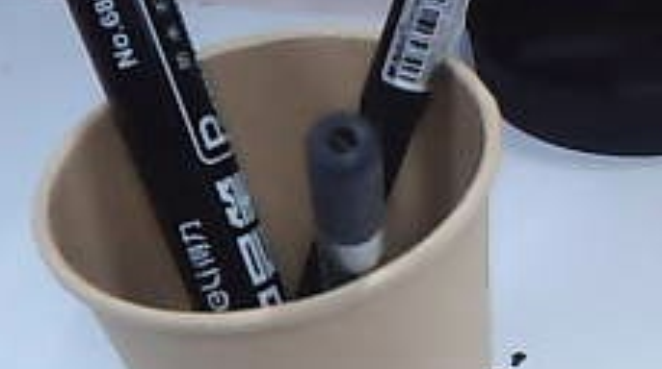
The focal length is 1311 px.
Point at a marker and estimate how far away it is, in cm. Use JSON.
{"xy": [125, 10], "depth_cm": 21.3}
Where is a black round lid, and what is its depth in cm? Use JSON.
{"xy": [654, 19], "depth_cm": 37.2}
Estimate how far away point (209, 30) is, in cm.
42.7
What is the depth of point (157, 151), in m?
0.219
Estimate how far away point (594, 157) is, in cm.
34.1
